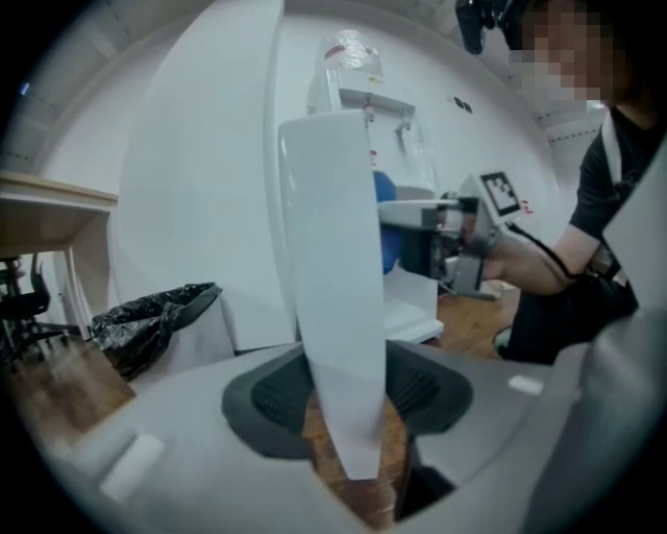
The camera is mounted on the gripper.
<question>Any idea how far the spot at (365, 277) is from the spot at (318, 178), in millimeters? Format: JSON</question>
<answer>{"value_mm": 47}</answer>
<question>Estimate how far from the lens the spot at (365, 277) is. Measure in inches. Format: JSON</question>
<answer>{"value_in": 2.7}</answer>
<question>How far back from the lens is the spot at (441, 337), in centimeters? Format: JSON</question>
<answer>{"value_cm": 44.5}</answer>
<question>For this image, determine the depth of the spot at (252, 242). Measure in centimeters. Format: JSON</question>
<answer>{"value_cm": 32.9}</answer>
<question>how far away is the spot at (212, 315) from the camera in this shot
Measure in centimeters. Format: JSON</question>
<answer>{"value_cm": 25.0}</answer>
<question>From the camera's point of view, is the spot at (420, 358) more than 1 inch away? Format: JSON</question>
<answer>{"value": true}</answer>
